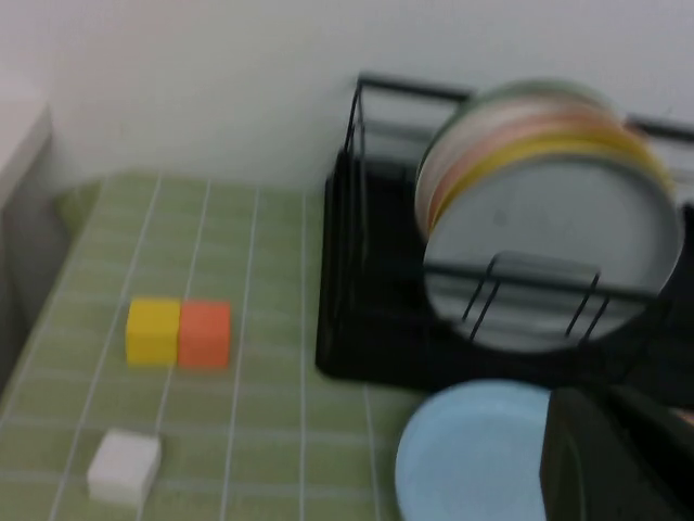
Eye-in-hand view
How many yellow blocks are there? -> One yellow block
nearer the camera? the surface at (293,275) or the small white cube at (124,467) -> The small white cube at (124,467)
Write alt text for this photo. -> A black dish rack holding plates stands on a green tiled surface beside some small colored blocks and a light blue plate.
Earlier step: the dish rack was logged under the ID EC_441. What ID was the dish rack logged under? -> EC_441
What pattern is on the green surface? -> It has a grid of pale lines, like square tiles.
